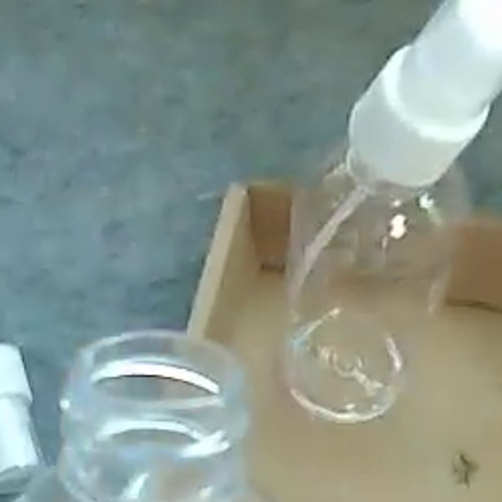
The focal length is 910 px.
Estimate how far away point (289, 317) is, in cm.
26.3
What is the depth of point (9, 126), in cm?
33.9
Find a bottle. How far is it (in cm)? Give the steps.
Location: (375, 226)
Edges: (335, 157), (468, 211)
Apparent size = √((468 − 335)² + (211 − 157)²) = 144 px
Actual size ≈ 3.3 cm
Distance from the camera = focal length × actual size / apparent size = 910 × 3.3 / 144 = 20.9 cm
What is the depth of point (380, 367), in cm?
26.2
